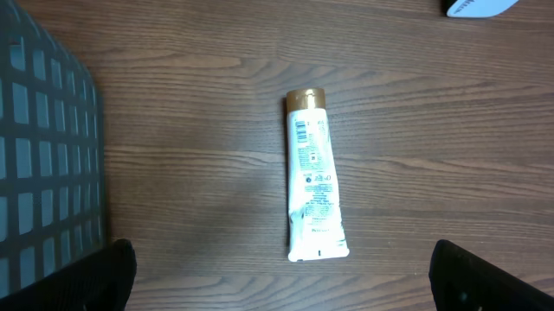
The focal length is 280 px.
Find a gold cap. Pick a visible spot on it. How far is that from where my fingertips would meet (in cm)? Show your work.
Where the fingertips would meet: pixel (274, 255), depth ~ 9.5 cm
Gold cap: pixel (306, 98), depth ~ 33.1 cm
Ahead = object depth - fingertip depth = 33.1 - 9.5 = 23.6 cm
Right of the fingertips ~ 3.5 cm
Down from the fingertips ~ -10.1 cm
Straight-line distance = sqrt(ahead**2 + right**2 + down**2) = sqrt(23.6**2 + 3.5**2 + (-10.1)**2) = 25.9 cm
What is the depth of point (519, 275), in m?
0.41
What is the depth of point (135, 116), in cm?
34.8
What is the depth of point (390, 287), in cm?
38.3
